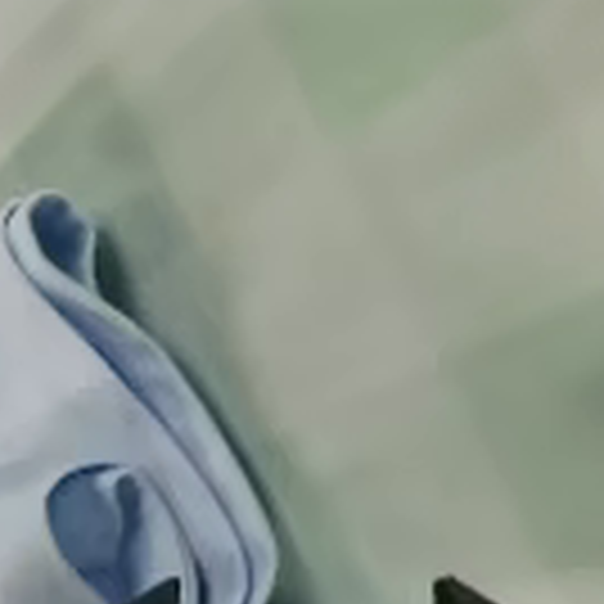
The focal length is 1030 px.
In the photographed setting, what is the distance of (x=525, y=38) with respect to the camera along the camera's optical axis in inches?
6.66

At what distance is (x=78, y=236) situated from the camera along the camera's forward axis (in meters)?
0.239

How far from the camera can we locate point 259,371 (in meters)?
0.223

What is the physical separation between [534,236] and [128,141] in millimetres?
97

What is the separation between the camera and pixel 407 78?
0.184 meters

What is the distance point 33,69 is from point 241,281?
0.073m

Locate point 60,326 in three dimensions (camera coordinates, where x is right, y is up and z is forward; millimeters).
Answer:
(-54, -6, 230)

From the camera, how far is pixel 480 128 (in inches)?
6.97

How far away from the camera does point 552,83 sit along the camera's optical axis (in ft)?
0.549

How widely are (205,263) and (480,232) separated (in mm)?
67

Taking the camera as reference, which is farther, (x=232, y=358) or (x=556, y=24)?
(x=232, y=358)

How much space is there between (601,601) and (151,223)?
0.123m

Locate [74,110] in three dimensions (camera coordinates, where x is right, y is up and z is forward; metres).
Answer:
(-0.051, 0.043, 0.238)

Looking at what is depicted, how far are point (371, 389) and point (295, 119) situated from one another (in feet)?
0.176

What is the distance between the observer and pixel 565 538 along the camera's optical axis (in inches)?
7.31

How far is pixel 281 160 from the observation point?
0.205m

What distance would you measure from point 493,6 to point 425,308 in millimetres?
53

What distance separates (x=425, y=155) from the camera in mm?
185

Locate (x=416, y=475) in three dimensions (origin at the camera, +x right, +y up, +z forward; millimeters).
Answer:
(22, -34, 199)
